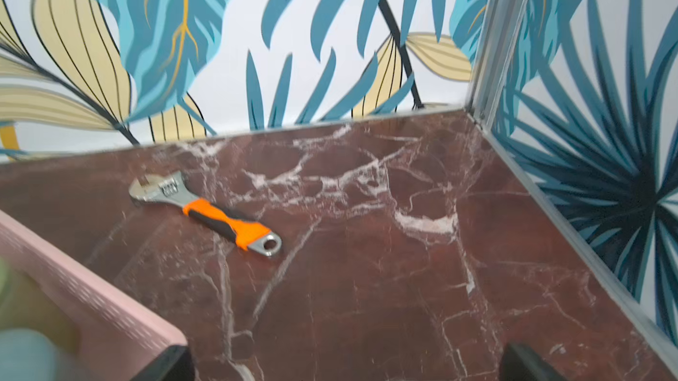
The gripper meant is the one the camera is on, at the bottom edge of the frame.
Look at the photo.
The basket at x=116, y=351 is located 248 millimeters from the end effector's fingertips.
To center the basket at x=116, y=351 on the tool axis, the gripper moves 178 millimeters to the left and 138 millimeters down.
